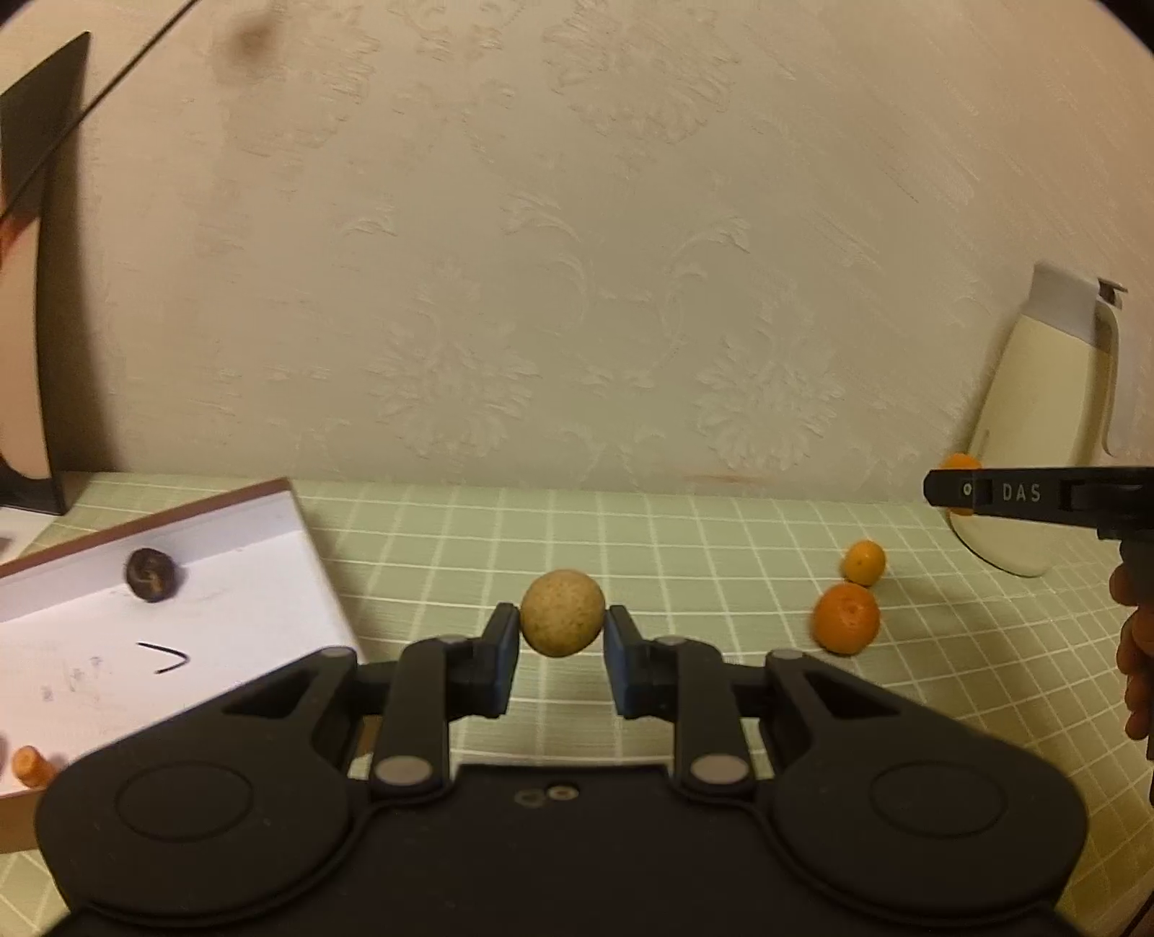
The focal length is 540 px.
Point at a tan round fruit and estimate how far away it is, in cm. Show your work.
Pixel: (562, 606)
Edges: (562, 569), (562, 656)
Size in pixels = 656 - 569 = 87 px
True size ~ 2.5 cm
Distance = focal length * true size / size in pixels = 540 * 2.5 / 87 = 15.5 cm
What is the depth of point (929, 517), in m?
0.428
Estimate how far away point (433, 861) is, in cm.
4.5
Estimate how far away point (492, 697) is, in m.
0.099
